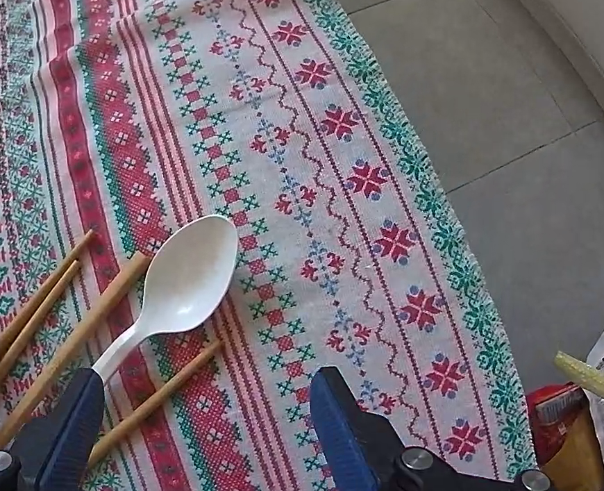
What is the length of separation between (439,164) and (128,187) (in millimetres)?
417

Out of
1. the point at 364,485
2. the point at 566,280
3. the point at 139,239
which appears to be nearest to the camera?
the point at 364,485

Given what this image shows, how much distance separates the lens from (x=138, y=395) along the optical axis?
0.170m

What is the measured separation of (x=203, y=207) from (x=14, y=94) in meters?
0.152

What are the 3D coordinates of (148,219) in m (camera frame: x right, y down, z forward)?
(-0.069, -0.012, 0.184)

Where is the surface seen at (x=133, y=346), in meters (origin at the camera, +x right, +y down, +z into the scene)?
(-0.068, 0.041, 0.161)

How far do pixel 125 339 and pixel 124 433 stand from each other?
1.75 inches

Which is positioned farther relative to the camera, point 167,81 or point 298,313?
point 167,81

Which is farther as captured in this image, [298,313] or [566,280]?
[566,280]

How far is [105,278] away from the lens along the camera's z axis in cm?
18.3

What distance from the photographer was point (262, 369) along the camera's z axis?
0.553ft

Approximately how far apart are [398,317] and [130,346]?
0.360 feet

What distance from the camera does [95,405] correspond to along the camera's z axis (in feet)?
0.308

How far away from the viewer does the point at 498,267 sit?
481 millimetres

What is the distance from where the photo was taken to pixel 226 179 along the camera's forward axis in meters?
0.185

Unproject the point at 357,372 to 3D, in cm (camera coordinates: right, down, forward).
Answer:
(2.3, 5.0, 16.6)

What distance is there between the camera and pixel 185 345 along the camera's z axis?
6.83 inches

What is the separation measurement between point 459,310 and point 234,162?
115mm

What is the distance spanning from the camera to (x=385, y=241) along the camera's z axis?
0.566 ft

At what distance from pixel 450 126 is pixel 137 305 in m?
0.472

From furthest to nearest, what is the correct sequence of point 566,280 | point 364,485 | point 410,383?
point 566,280 > point 410,383 > point 364,485

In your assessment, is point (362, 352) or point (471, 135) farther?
point (471, 135)

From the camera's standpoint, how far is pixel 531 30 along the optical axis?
0.537m
